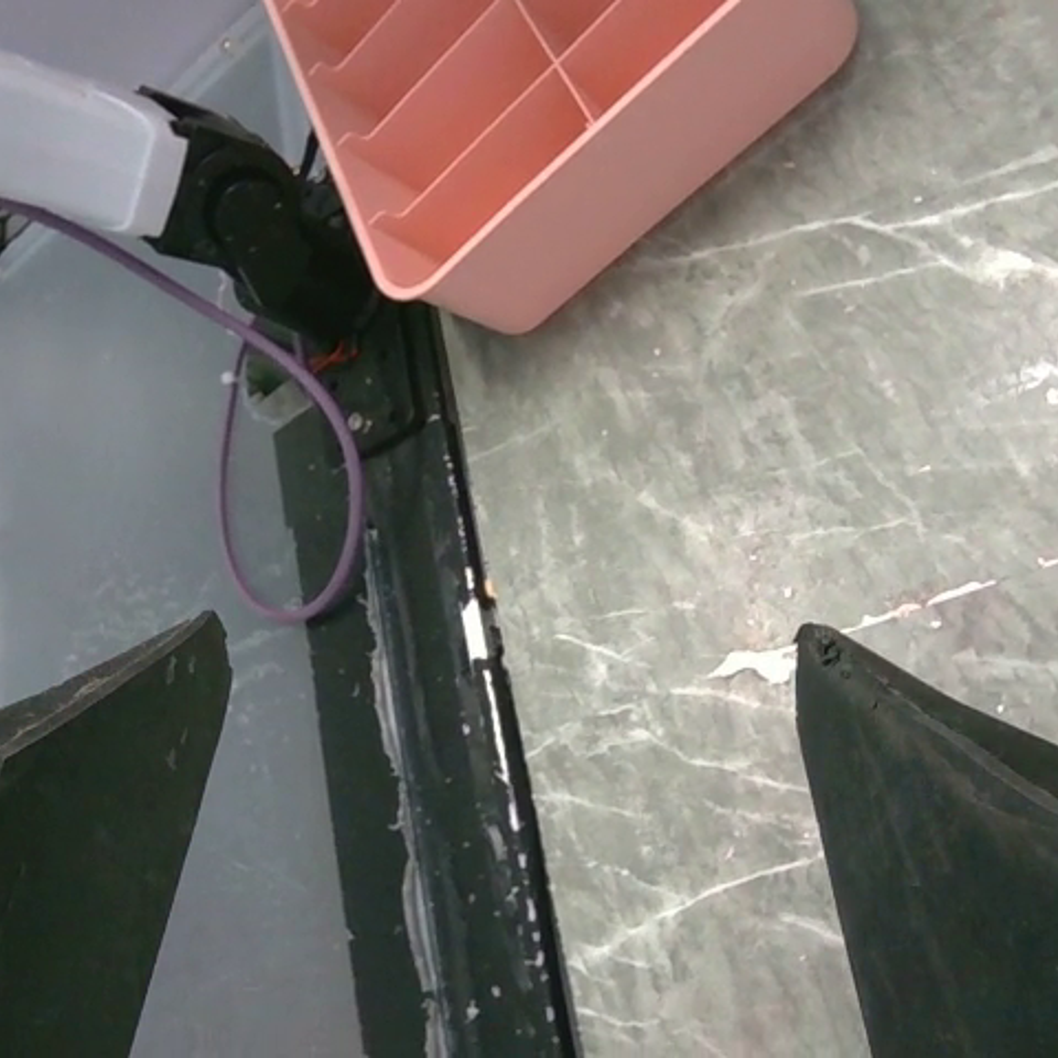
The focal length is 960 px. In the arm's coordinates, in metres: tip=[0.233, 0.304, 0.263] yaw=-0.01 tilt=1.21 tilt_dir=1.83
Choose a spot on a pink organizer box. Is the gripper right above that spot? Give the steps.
Pink organizer box: pixel (527, 120)
Where the gripper would land: (925, 717)
Gap right in the picture ≈ -0.132 m
Gap up in the picture ≈ 0.271 m
Picture right, in the arm's axes = (cos(yaw), sin(yaw)) = (cos(-0.01), sin(-0.01)) = (1.000, -0.010)
Picture up, in the arm's axes = (-sin(yaw), cos(yaw)) = (0.010, 1.000)
Move = gap right × picture right + gap up × picture up = -0.132 × (1.000, -0.010) + 0.271 × (0.010, 1.000) = (-0.129, 0.272) m
Target = tip + move = (0.233, 0.304) + (-0.129, 0.272) = (0.104, 0.576) m
Distance to move = √((-0.129)² + 0.272²) = 0.301 m
Lined up (within 0.02 m)? 0.301 ≥ 0.02, so no
